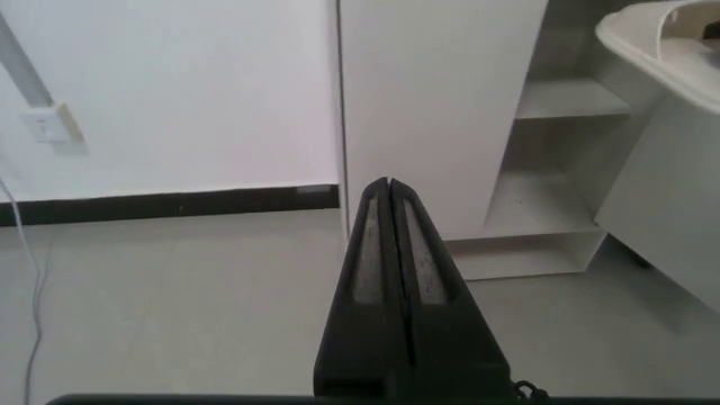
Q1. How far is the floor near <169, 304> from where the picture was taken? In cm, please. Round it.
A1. The camera is 58 cm from the floor near <169, 304>.

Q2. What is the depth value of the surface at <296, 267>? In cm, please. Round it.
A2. It's about 63 cm away.

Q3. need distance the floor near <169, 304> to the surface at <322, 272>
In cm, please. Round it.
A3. About 25 cm, straight-line.

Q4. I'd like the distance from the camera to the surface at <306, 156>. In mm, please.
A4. Close to 654 mm.

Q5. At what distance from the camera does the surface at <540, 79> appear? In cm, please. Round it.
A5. It's roughly 55 cm from the lens.

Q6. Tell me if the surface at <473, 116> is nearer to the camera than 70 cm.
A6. yep

